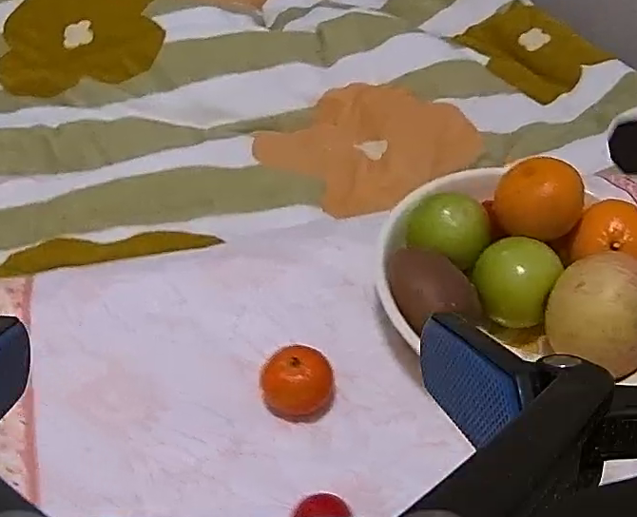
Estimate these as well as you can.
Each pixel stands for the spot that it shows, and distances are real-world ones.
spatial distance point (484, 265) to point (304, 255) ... 12 cm
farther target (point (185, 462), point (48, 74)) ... point (48, 74)
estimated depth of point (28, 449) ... 35 cm
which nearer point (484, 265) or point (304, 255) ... point (484, 265)
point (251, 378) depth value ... 40 cm
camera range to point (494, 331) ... 42 cm
